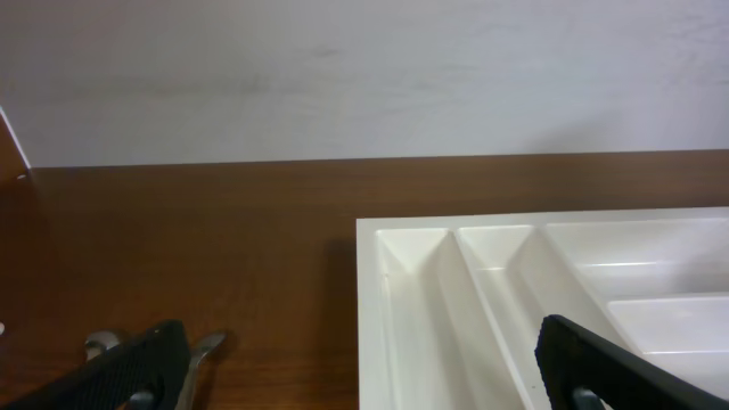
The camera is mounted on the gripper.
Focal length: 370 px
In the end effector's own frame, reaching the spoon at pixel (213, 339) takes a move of 0.122 m left, 0.154 m down and 0.147 m forward.
